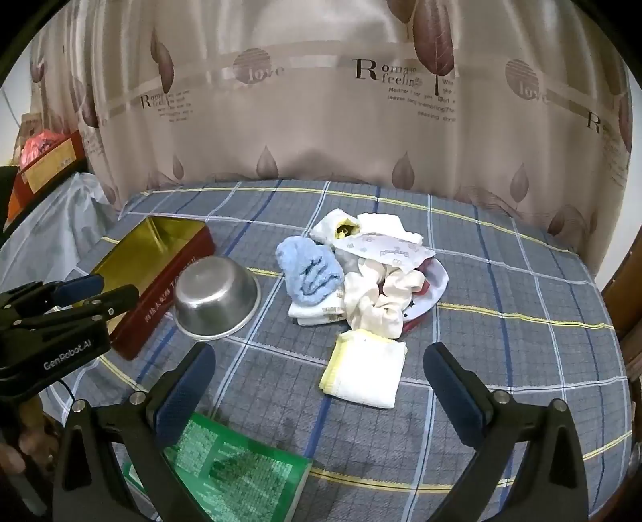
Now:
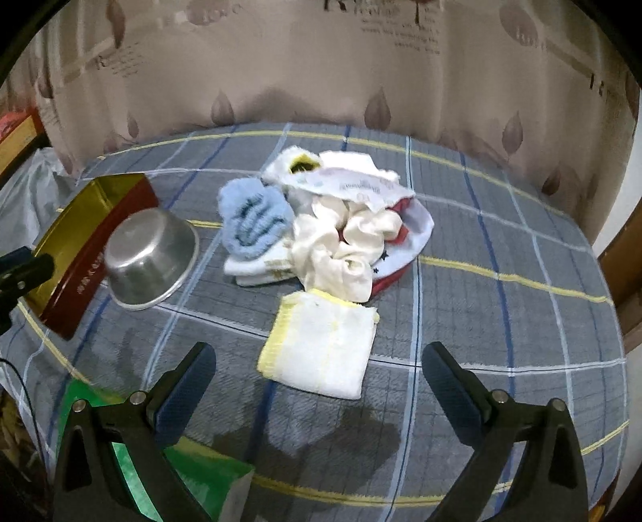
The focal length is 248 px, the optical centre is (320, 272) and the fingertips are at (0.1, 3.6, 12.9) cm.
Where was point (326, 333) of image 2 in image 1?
[370, 361]
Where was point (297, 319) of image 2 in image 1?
[349, 351]
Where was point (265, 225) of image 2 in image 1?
[323, 280]
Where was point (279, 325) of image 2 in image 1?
[336, 355]
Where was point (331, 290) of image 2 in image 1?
[372, 330]
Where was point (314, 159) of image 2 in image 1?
[354, 222]
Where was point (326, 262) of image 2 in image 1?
[370, 309]
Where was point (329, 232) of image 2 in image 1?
[373, 287]
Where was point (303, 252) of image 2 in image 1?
[354, 303]
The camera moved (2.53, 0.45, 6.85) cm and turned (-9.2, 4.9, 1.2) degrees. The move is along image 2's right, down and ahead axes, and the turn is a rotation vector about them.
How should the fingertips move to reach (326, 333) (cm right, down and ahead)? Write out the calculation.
In image 1: (370, 361)
Lens distortion: too large to triangulate
Depth ≈ 16.1 cm
Right of the camera = (x − centre x) × depth / focal length = (326 − 320) × 16.1 / 248 = 0.4 cm
Down from the camera = (y − centre y) × depth / focal length = (333 − 272) × 16.1 / 248 = 4.0 cm
From the fingertips = (right, down, depth) − fingertips = (0.4, 4.0, 16.1) − (0.1, 3.6, 12.9) = (0.3, 0.4, 3.2) cm
Between the fingers? no
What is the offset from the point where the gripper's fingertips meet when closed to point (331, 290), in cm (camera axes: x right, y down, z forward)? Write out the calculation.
In image 1: (372, 330)
Lens distortion: too large to triangulate
Depth ≈ 18.1 cm
Right of the camera = (x − centre x) × depth / focal length = (331 − 320) × 18.1 / 248 = 0.8 cm
Down from the camera = (y − centre y) × depth / focal length = (290 − 272) × 18.1 / 248 = 1.3 cm
From the fingertips = (right, down, depth) − fingertips = (0.8, 1.3, 18.1) − (0.1, 3.6, 12.9) = (0.7, -2.3, 5.2) cm
Between the fingers? no
